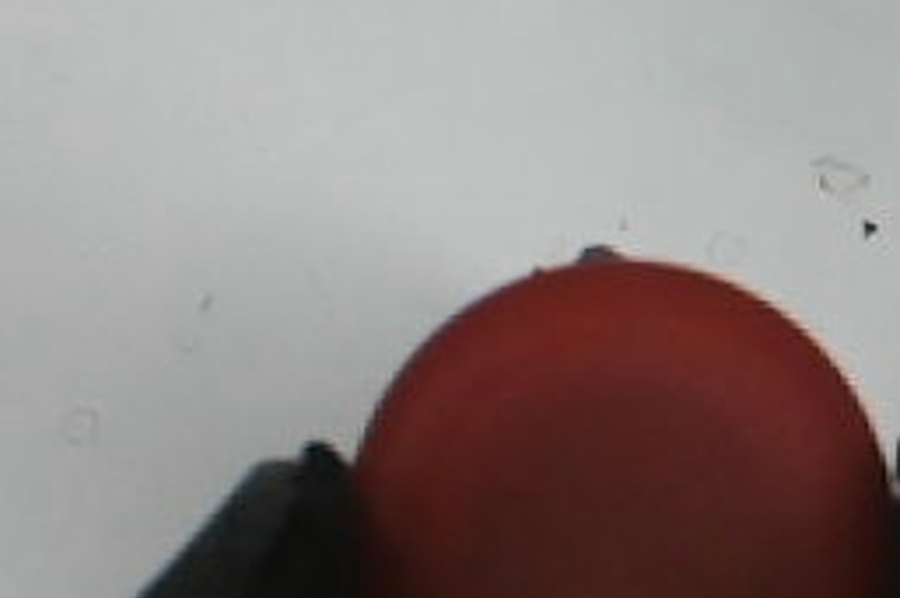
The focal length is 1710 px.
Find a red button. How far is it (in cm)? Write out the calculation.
Position in the image: (625, 494)
Edge pixels: (365, 547), (884, 547)
Span in the image = 884 - 365 = 519 px
Physical span ~ 3.6 cm
Depth = focal length * physical span / span in the image = 1710 * 3.6 / 519 = 11.9 cm
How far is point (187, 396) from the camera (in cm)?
26.6
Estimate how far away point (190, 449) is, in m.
0.27
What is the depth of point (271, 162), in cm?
27.5
